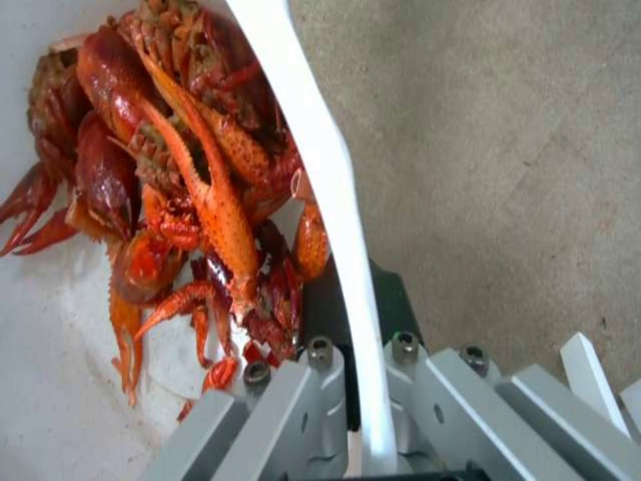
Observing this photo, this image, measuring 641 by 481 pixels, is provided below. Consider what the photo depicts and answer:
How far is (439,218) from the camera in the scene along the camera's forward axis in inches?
28.19

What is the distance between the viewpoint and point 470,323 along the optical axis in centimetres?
74.2

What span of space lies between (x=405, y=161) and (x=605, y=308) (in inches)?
17.91

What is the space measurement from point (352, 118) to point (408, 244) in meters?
0.255

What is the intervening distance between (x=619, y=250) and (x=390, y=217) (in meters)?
0.434

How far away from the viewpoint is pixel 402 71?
0.683 metres

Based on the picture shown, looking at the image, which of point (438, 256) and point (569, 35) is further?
point (438, 256)

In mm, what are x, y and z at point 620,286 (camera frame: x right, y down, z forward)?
(582, 63, 631)

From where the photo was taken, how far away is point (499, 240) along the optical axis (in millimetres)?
682

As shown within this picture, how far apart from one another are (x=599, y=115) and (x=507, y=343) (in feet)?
1.246

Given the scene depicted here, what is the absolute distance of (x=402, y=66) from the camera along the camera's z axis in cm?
68.1

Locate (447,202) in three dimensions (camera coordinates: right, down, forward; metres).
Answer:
(0.272, -0.066, 0.702)

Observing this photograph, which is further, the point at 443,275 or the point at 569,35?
the point at 443,275

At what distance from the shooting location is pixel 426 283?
2.479 feet

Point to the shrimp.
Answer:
[200, 194]

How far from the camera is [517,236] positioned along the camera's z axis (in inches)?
26.26

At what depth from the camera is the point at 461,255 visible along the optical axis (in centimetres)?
71.7
